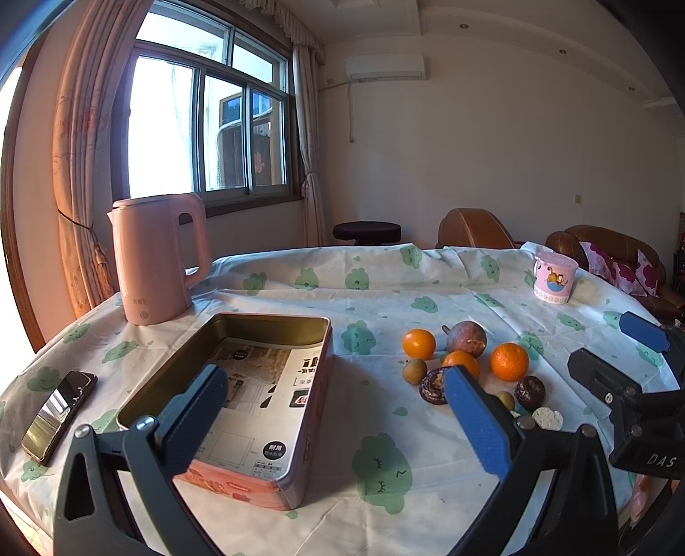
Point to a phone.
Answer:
[58,415]

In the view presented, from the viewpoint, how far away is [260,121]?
5.855ft

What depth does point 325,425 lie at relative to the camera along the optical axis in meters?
0.203

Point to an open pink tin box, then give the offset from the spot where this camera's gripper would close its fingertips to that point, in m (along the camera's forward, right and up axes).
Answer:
(257, 406), offset (0.091, -0.072, -0.072)

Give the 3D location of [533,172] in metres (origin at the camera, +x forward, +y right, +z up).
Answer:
(1.834, 1.965, 1.194)

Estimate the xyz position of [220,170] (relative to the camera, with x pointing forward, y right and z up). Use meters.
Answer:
(1.497, -0.769, 0.824)

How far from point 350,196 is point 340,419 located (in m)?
2.589

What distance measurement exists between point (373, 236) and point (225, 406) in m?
2.019

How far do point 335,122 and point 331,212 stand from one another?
3.198 feet

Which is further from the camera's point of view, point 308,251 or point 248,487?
point 308,251

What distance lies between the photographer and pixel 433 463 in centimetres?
15.7

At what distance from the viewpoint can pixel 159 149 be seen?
99.1 centimetres

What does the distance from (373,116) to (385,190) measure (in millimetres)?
787

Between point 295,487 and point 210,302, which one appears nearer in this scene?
point 295,487

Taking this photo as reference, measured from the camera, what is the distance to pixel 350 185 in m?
2.507

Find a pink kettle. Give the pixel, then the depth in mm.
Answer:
(156, 257), 355 mm

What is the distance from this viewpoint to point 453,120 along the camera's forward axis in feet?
6.320

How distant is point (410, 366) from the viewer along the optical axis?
24.2cm

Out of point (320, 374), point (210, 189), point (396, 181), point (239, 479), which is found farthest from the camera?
point (396, 181)

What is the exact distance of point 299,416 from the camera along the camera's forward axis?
8.29 inches
